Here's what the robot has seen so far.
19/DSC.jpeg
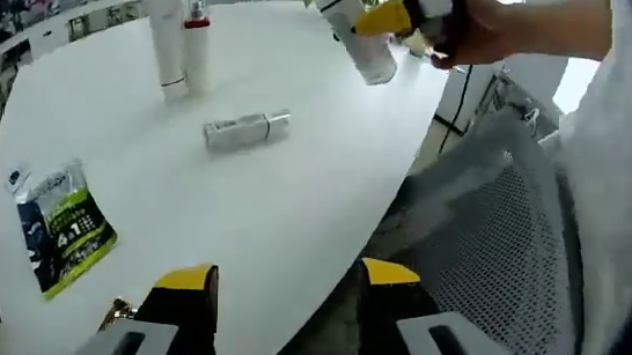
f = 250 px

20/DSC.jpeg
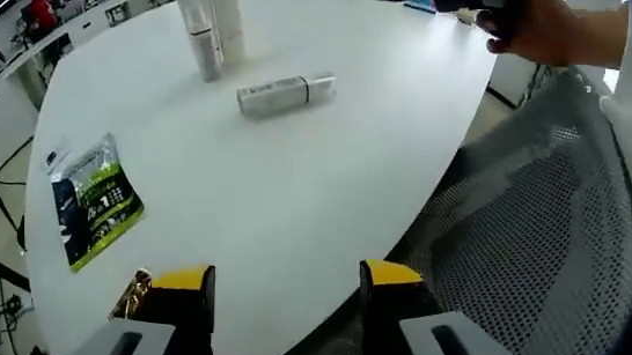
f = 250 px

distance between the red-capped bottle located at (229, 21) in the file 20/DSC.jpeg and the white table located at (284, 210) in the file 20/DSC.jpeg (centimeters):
28.2
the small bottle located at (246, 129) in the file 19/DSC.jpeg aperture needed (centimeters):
4.2
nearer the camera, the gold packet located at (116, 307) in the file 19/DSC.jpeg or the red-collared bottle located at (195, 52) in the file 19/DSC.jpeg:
gold packet
